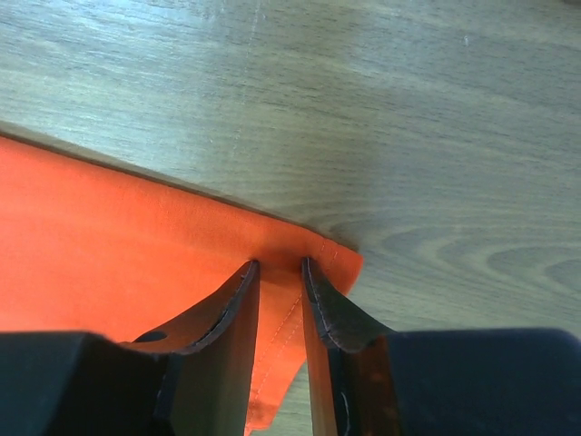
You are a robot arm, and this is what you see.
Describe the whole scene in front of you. A bright orange piece of cloth with a stitched hem lies on a greyish-brown surface with a wood-grain pattern. My two dark gripper fingers reach in from the bottom of the view, over a corner of the cloth. Most of the upper part of the view is bare surface, with a small dark shape at the top right edge.
Less than 7.3 centimeters from the camera: is that where the desk at 381,110 is? Nope.
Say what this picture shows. It shows a dark two-fingered gripper positioned at the corner of an orange cloth on a wood-grain surface.
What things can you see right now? I can see a piece of bright orange fabric, a wood-grain surface, and the two dark fingers of my gripper.
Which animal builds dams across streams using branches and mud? The beaver.
